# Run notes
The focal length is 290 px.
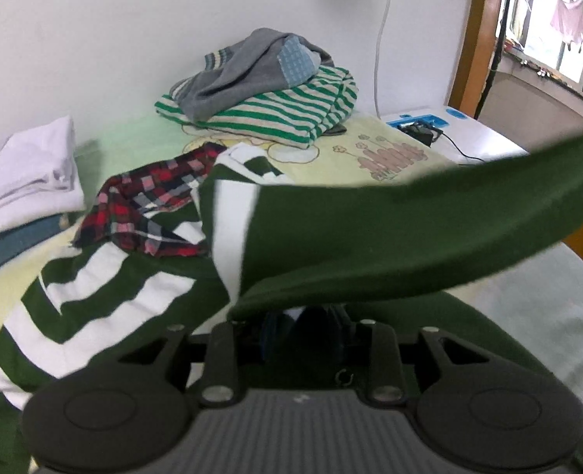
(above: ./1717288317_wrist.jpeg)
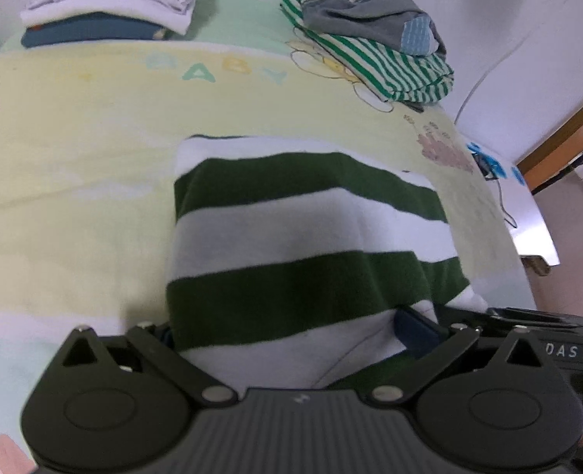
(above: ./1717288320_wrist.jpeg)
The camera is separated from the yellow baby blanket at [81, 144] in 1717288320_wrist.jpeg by 6.8 inches.
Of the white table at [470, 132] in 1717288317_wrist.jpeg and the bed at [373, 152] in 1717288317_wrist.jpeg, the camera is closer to the bed.
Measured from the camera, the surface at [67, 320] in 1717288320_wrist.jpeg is 4.8 inches away.
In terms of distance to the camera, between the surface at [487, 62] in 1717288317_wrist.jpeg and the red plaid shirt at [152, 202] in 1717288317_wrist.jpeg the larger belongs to the surface at [487, 62] in 1717288317_wrist.jpeg.
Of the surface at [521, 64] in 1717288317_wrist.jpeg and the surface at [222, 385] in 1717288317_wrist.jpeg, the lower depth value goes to the surface at [222, 385] in 1717288317_wrist.jpeg.
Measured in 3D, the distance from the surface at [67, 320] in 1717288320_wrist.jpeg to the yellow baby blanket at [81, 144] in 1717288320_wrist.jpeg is 5.3 inches.
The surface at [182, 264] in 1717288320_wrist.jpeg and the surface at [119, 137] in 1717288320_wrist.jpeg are 5.9 inches apart.
